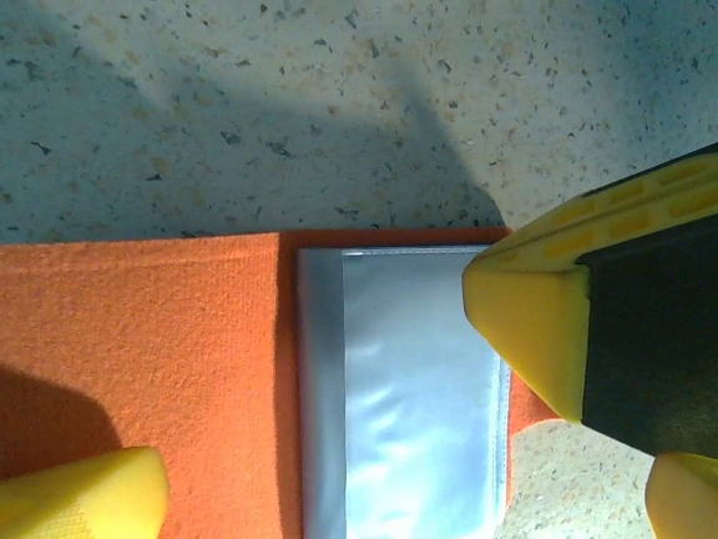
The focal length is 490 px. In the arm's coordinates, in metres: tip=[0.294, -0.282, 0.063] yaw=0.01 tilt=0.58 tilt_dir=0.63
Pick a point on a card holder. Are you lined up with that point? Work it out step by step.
Card holder: pixel (405, 389)
Where the gripper would land: (335, 408)
Error right in the picture ≈ 0.020 m
Error up in the picture ≈ 0.003 m
Picture right, in the arm's axes = (cos(yaw), sin(yaw)) = (cos(0.01), sin(0.01)) = (1.000, 0.010)
Picture up, in the arm's axes = (-sin(yaw), cos(yaw)) = (-0.010, 1.000)
Move = error right × picture right + error up × picture up = 0.020 × (1.000, 0.010) + 0.003 × (-0.010, 1.000) = (0.020, 0.003) m
Target = tip + move = (0.294, -0.282) + (0.020, 0.003) = (0.314, -0.279) m
Distance to move = √(0.020² + 0.003²) = 0.02022 m
Lined up (within 0.02 m)? 0.02022 ≥ 0.02, so no
